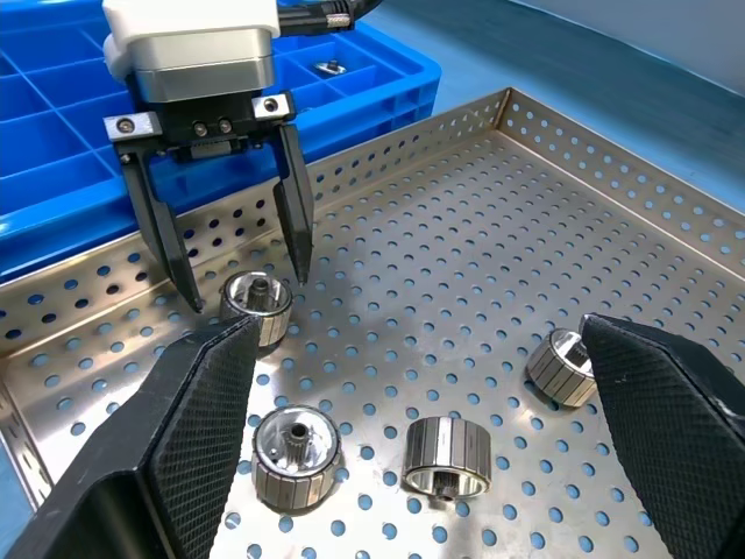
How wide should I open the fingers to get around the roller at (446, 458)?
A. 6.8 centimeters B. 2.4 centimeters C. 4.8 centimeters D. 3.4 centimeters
D
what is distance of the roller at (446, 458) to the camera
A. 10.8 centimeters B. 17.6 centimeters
B
